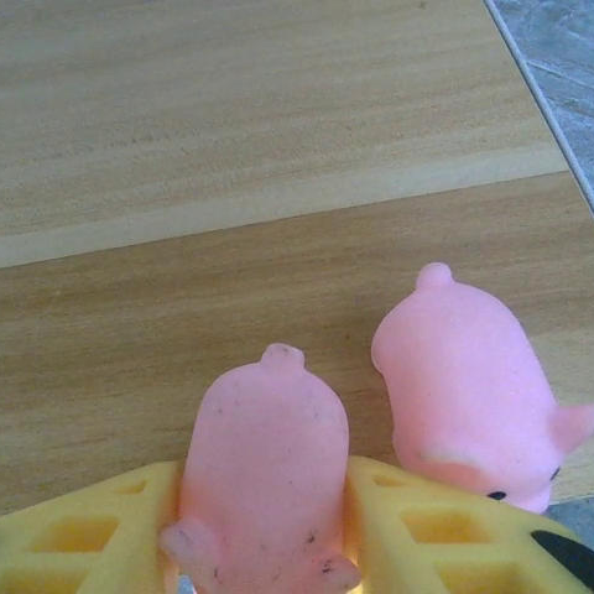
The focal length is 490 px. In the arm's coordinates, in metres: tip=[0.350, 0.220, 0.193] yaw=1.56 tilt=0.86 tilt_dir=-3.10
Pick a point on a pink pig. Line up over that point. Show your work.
Pink pig: pixel (256, 529)
Spot straight below the gripper: (259, 480)
Offset right in the picture ≈ 0.000 m
Offset up in the picture ≈ -0.008 m
Picture right, in the arm's axes = (cos(yaw), sin(yaw)) = (cos(1.56), sin(1.56)) = (0.011, 1.000)
Picture up, in the arm's axes = (-sin(yaw), cos(yaw)) = (-1.000, 0.011)
Move = offset right * picture right + offset up * picture up = 0.000 * (0.011, 1.000) + (-0.008) * (-1.000, 0.011) = (0.008, 0.000) m
Target = tip + move = (0.350, 0.220) + (0.008, 0.000) = (0.358, 0.220) m
Length of the move = sqrt(0.008^2 + 0.000^2) = 0.008 m
Lined up to begin with (within 0.02 m)? 0.008 < 0.02, so yes
